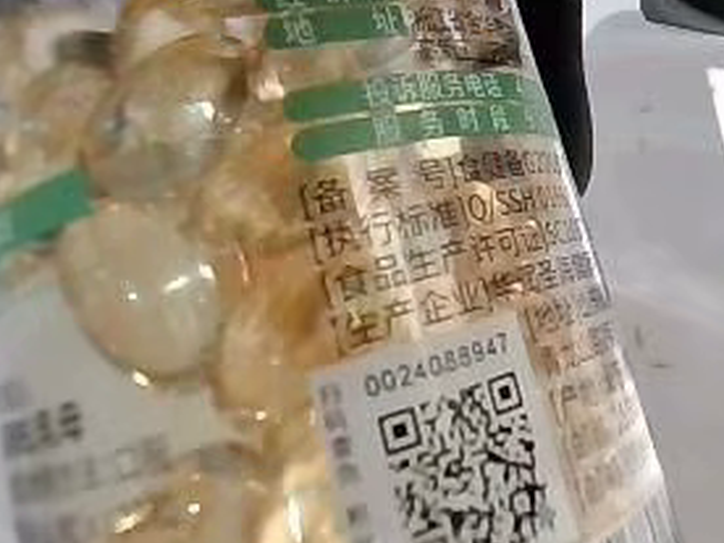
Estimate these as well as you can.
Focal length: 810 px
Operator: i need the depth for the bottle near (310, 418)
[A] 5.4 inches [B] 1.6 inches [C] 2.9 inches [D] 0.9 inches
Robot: [C] 2.9 inches
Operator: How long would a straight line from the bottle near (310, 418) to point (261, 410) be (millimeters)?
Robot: 4 millimeters
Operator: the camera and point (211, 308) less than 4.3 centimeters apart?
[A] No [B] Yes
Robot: [A] No
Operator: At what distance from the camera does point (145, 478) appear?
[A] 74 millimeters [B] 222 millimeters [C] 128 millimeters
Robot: [A] 74 millimeters
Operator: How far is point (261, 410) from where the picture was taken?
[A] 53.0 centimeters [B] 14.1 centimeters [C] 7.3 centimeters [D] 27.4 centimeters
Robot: [C] 7.3 centimeters
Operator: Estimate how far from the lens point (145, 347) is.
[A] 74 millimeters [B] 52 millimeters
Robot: [A] 74 millimeters
